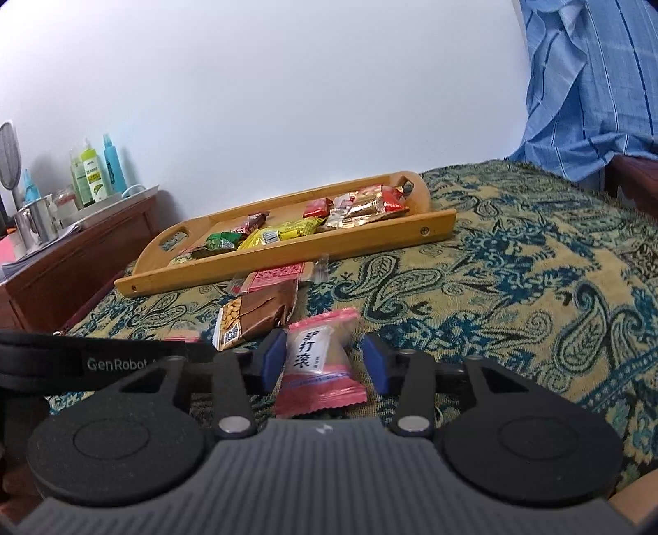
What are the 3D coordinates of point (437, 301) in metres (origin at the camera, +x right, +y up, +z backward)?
(0.075, -0.026, -0.194)

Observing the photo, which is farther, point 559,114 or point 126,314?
point 559,114

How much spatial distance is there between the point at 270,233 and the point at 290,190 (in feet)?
1.46

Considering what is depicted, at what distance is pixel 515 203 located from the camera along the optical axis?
311 mm

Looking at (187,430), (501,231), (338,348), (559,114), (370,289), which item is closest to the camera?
(187,430)

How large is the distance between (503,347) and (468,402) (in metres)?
0.10

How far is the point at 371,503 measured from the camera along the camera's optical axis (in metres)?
0.04

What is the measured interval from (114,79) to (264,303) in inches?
34.50

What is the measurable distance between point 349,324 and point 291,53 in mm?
678

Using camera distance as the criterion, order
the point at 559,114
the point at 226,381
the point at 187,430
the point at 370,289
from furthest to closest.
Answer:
the point at 559,114
the point at 370,289
the point at 226,381
the point at 187,430

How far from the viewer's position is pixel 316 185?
721 mm

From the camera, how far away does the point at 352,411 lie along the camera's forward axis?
0.400ft

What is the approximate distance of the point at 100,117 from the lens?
65.3cm

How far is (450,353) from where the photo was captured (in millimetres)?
153

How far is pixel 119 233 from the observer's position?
1.792 ft

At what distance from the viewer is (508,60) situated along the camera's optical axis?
541mm

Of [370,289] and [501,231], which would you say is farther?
[501,231]

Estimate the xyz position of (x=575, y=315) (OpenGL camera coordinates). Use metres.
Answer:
(0.154, -0.033, -0.141)

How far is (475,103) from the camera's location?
0.60m

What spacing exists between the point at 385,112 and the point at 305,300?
0.57 meters

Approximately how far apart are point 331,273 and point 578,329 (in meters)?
0.20

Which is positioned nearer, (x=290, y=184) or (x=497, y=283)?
(x=497, y=283)

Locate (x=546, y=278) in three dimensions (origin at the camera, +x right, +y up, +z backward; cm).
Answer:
(15.9, -1.2, -18.0)
